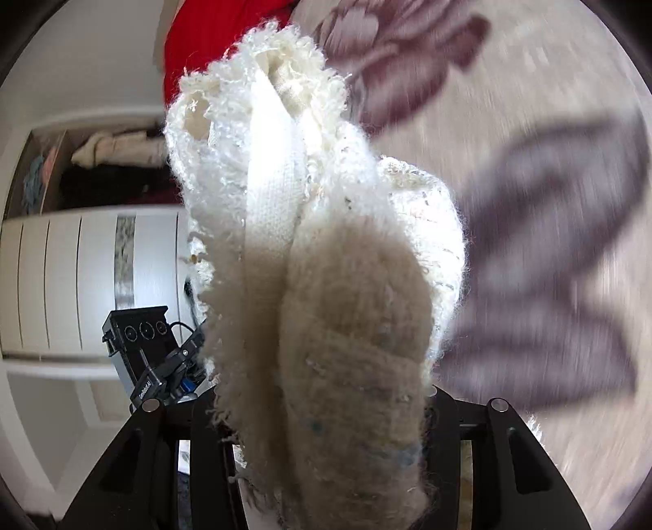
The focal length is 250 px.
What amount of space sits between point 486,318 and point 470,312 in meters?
0.01

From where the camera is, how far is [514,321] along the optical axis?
0.428ft

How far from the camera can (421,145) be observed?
0.19m

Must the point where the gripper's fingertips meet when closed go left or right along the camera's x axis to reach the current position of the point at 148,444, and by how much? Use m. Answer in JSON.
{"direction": "left", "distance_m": 0.050}

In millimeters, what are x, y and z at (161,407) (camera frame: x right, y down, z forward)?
(-56, 45, 65)

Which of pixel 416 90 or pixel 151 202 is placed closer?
pixel 416 90

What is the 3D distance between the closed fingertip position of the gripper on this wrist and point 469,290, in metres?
0.12

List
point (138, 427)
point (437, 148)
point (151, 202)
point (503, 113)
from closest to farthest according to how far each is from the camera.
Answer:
1. point (138, 427)
2. point (503, 113)
3. point (437, 148)
4. point (151, 202)

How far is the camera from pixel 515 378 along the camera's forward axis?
0.12 meters

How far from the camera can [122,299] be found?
4.538 feet

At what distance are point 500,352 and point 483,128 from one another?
165mm

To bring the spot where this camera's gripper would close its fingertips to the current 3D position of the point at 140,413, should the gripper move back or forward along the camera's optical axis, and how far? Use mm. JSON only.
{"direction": "back", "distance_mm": 71}

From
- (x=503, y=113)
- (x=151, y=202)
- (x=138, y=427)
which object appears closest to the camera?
(x=138, y=427)

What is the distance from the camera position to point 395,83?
0.20m

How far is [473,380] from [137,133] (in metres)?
2.22

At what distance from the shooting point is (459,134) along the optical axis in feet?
0.51

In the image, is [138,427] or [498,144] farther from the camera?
[498,144]

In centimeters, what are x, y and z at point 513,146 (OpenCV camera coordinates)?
(13.3, -9.0, 11.8)

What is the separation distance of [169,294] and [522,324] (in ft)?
6.35

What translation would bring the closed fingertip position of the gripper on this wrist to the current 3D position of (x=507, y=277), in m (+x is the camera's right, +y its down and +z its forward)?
(0.124, -0.035, 0.007)

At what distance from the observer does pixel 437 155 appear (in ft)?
0.58

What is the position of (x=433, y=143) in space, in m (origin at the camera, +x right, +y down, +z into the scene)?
(0.095, -0.114, 0.178)

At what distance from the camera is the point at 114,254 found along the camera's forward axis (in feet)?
4.53

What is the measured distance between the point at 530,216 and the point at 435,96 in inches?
5.39

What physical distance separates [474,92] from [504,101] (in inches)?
1.16

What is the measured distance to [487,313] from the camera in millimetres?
149

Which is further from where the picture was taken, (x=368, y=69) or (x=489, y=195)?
(x=368, y=69)
